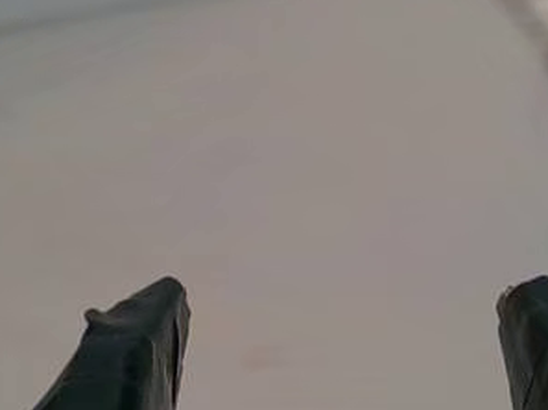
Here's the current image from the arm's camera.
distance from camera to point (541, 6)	31 in.
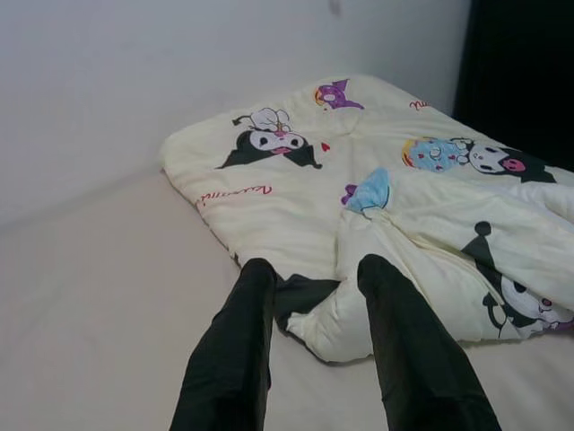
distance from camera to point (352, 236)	19 in.
